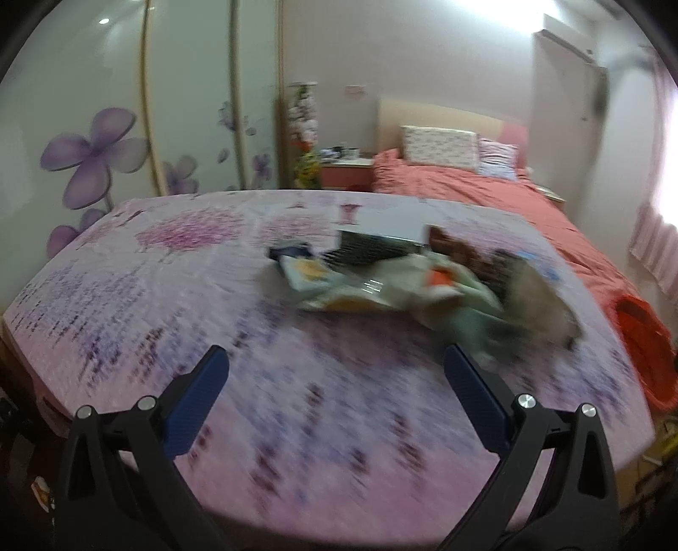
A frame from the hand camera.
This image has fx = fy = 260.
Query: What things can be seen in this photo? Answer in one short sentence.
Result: There is a covered table with a jumbled pile on it, a bed with pillows, a nightstand, a wardrobe, a basket, a curtain, an air conditioner and two gripper fingers.
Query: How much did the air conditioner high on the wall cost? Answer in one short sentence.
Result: The photo can't show what the air conditioner cost.
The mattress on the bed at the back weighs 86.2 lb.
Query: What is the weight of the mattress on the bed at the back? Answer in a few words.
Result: 86.2 lb
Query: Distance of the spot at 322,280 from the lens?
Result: 264 mm
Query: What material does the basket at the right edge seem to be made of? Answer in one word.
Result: Plastic
